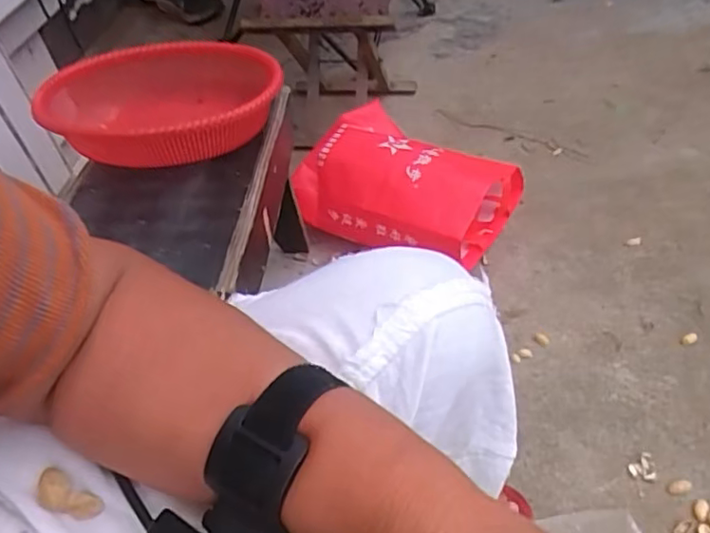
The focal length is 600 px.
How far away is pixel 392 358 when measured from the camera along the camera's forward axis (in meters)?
0.294

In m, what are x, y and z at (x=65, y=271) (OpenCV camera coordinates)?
(-0.120, 0.002, 0.258)

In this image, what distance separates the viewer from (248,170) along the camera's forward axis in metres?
0.735

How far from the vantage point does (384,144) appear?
1043mm

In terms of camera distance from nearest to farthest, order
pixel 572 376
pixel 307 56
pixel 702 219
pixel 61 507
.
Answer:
pixel 61 507 < pixel 572 376 < pixel 702 219 < pixel 307 56

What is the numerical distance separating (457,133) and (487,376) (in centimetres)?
111.4

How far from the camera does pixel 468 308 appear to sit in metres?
0.316

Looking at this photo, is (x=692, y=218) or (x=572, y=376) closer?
(x=572, y=376)

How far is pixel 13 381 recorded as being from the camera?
24.7 centimetres

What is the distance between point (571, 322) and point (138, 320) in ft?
2.545

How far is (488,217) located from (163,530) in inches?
37.88

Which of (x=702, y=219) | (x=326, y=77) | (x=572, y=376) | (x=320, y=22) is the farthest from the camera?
(x=326, y=77)

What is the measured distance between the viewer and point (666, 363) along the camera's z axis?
852 millimetres

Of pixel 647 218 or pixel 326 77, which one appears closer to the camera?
pixel 647 218

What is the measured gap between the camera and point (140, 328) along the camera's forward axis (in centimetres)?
26.3

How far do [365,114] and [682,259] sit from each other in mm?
620

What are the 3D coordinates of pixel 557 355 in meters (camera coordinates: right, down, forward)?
(0.300, 0.132, 0.870)

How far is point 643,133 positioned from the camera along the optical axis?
127.3 centimetres

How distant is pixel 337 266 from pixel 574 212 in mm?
882

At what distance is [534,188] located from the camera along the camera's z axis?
120.4 centimetres

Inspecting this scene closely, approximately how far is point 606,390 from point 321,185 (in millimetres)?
551

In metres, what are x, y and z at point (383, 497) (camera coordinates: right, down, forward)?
(0.009, 0.073, 0.189)

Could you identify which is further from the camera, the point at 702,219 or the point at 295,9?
the point at 295,9
